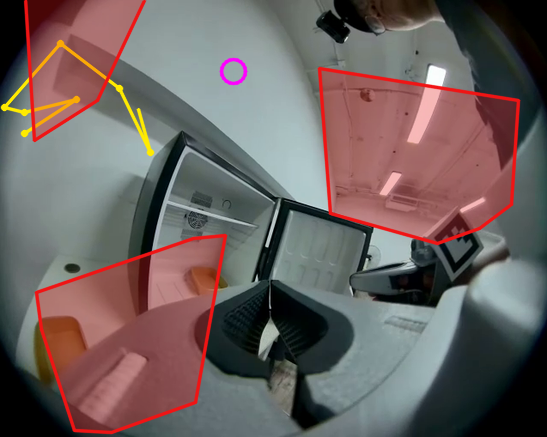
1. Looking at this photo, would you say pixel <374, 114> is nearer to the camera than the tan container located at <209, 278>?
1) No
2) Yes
1)
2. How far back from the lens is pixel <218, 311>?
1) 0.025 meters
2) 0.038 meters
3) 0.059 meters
3)
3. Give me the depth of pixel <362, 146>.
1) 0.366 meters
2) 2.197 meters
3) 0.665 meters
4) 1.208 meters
2)
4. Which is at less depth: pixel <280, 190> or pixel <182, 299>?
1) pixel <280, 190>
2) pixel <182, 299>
2)
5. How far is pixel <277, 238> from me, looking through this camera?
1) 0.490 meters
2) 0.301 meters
1)
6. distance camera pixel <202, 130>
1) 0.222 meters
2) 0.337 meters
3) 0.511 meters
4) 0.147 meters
3)
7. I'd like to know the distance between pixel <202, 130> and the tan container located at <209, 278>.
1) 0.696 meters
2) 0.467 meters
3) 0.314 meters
1)
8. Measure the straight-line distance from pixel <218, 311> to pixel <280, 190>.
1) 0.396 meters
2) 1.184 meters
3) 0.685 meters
2)
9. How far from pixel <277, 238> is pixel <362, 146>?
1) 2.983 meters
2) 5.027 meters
1)
